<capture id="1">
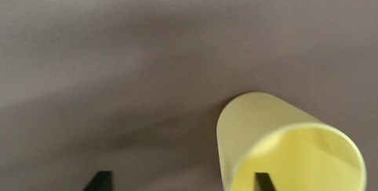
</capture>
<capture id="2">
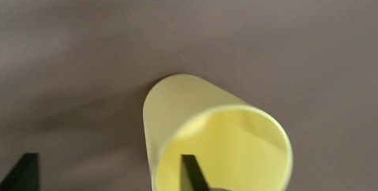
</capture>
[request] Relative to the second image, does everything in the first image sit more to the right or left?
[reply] right
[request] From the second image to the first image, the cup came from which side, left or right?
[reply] left
